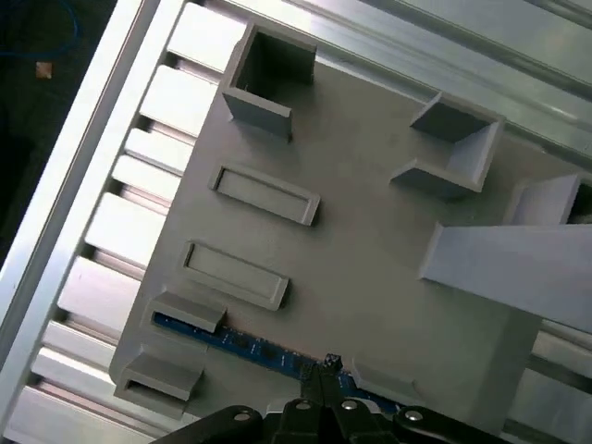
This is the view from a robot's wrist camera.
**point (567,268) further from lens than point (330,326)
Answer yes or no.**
no

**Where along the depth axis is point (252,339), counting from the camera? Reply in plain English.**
From the lens, point (252,339) is about 194 millimeters away.

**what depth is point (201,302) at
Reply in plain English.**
From the lens, point (201,302) is about 199 millimeters away.

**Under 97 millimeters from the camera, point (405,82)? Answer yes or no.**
no

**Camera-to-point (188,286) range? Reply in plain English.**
The distance between the lens and point (188,286) is 200 millimeters.

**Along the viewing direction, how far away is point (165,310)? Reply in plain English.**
The scene depth at point (165,310) is 177 millimeters.

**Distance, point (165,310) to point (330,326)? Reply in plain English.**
The straight-line distance between point (165,310) and point (330,326) is 88 millimeters.

